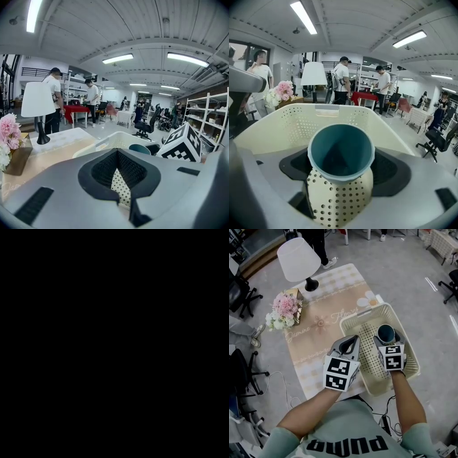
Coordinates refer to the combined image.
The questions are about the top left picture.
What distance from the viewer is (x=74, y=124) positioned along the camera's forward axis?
7.839 feet

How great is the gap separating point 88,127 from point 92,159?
2.486 metres

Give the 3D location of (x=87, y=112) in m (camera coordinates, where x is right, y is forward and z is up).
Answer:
(-0.914, 2.241, 0.071)

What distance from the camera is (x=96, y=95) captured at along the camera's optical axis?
2.198 metres

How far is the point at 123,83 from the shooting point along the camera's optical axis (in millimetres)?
4941

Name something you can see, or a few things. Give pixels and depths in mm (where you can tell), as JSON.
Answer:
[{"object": "cup", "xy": [139, 149]}, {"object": "basket", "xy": [108, 141], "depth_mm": 265}]

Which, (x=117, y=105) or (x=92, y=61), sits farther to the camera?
(x=117, y=105)

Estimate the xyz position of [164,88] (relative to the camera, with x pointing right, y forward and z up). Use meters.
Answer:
(3.661, 4.089, 1.904)

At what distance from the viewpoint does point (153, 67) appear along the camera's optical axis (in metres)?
2.435

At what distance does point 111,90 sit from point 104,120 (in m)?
3.123

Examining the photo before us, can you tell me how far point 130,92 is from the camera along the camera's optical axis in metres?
4.872

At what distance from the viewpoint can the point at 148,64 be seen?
230.4 centimetres

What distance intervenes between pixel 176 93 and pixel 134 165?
6196 mm

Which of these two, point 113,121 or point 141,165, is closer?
point 141,165

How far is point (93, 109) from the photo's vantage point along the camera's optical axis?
7.601ft

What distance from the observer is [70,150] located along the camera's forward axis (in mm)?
313

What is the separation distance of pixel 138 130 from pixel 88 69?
13.180ft

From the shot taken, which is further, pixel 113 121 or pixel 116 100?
pixel 116 100
